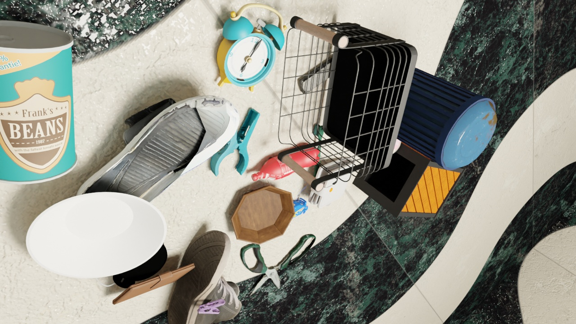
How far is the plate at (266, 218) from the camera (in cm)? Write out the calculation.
Opposite edges: (232, 215), (294, 215)
Physical size ≈ 11.9 cm
Size in pixels = 294 - 232 = 62 px
Focal length ≈ 410 px
Distance = focal length × physical size / size in pixels = 410 × 11.9 / 62 = 78.7 cm
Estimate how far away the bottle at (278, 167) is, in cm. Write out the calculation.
Opposite edges: (252, 174), (319, 158)
Physical size ≈ 12.8 cm
Size in pixels = √((319 - 252)² + (174 - 158)²) = 69 px
Distance = focal length × physical size / size in pixels = 410 × 12.8 / 69 = 76.1 cm
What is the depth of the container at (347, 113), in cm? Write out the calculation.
Opposite edges: (316, 25), (316, 190)
Physical size ≈ 25.8 cm
Size in pixels = 190 - 25 = 165 px
Distance = focal length × physical size / size in pixels = 410 × 25.8 / 165 = 64.1 cm
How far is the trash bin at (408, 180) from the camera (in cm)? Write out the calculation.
Opposite edges: (367, 174), (435, 216)
Physical size ≈ 18.3 cm
Size in pixels = √((435 - 367)² + (216 - 174)²) = 80 px
Distance = focal length × physical size / size in pixels = 410 × 18.3 / 80 = 93.8 cm
